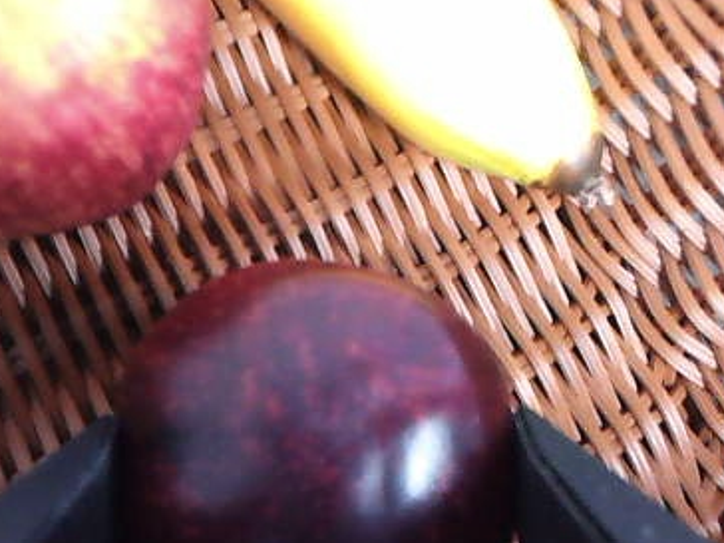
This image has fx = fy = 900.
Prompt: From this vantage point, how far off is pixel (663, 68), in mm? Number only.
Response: 160

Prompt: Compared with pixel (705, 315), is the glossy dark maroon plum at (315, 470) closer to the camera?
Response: Yes

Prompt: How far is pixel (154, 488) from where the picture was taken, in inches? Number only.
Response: 4.2

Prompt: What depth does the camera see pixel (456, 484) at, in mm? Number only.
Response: 104

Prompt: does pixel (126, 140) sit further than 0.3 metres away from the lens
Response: No

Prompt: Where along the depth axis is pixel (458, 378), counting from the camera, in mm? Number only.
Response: 110

